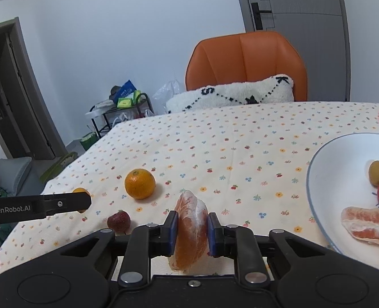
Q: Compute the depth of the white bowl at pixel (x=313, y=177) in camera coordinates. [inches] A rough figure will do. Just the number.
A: 7
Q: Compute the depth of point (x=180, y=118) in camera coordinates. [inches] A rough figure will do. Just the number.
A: 18
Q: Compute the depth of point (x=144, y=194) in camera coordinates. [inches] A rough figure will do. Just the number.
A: 10
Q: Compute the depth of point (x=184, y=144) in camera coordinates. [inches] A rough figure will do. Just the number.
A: 14
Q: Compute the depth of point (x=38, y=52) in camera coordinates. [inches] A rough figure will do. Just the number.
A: 78
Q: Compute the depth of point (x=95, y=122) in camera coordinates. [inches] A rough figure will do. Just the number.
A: 82
